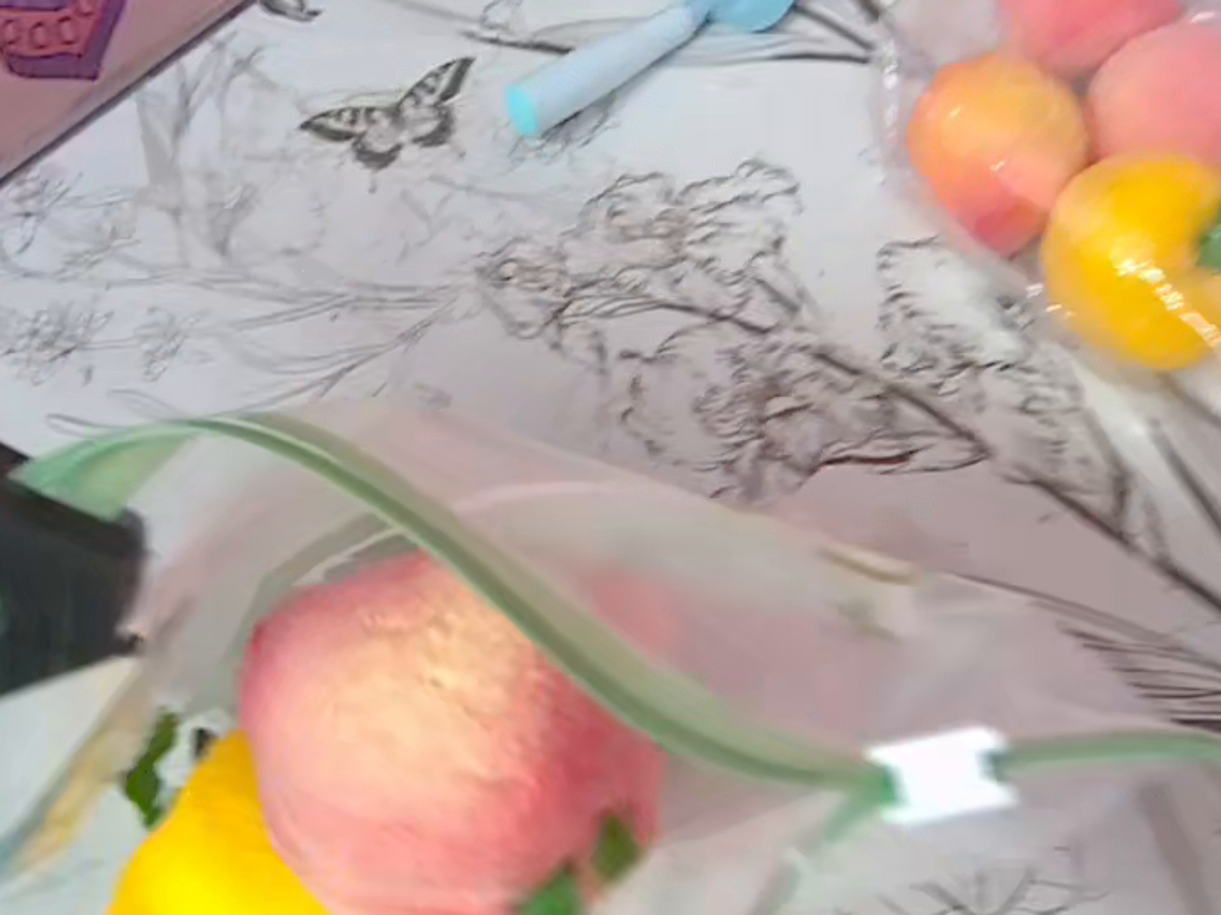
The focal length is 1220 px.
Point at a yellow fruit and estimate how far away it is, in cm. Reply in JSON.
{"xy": [1138, 296], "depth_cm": 40.8}
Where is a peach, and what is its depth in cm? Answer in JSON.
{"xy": [993, 136], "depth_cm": 44.3}
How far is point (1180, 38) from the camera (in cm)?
45.6
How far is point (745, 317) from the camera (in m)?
0.497
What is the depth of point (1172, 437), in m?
0.436
